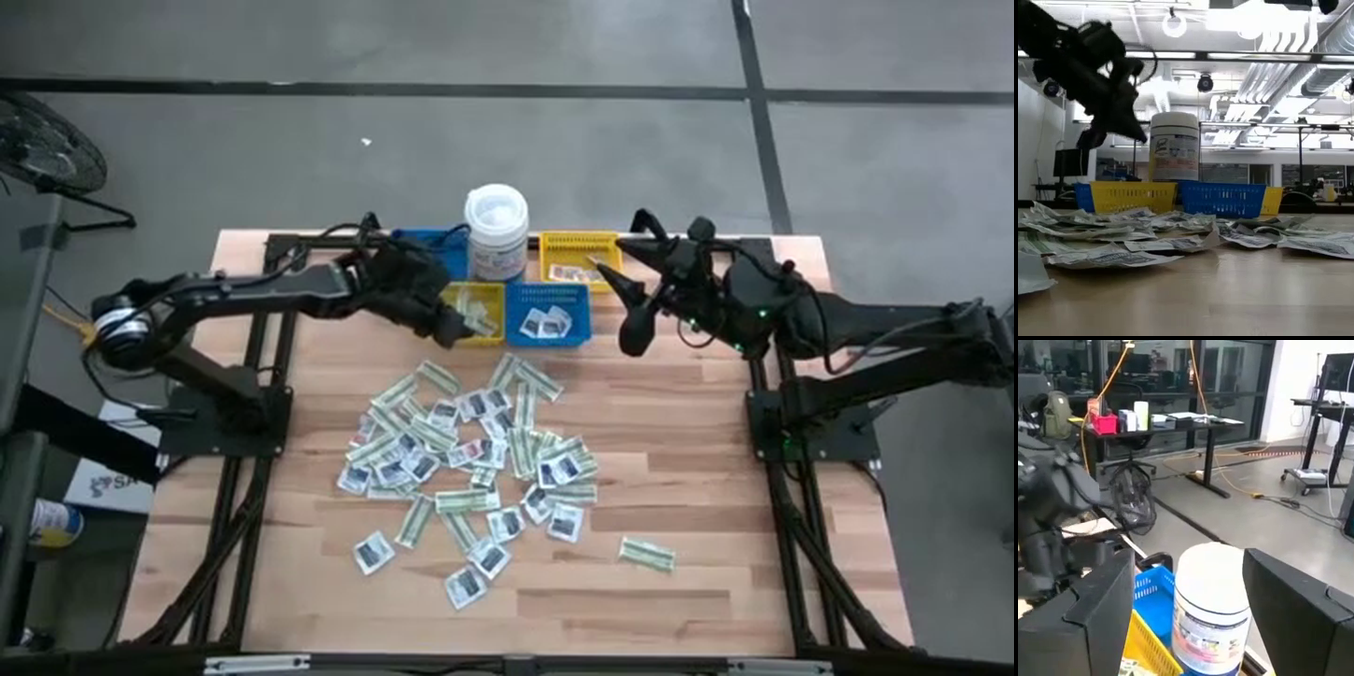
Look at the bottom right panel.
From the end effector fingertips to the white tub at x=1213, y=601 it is 10 in.
